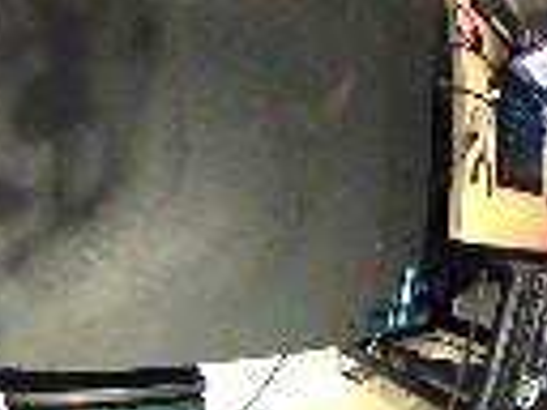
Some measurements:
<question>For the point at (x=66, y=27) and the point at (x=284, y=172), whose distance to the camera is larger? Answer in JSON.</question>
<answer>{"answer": "point at (x=284, y=172)"}</answer>
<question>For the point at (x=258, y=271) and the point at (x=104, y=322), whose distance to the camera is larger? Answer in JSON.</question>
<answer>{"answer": "point at (x=258, y=271)"}</answer>
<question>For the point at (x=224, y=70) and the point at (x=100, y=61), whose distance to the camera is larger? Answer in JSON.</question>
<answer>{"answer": "point at (x=224, y=70)"}</answer>
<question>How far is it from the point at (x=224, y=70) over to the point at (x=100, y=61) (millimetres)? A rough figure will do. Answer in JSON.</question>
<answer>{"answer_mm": 107}</answer>
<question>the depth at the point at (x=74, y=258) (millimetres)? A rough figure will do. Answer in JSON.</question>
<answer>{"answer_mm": 215}</answer>
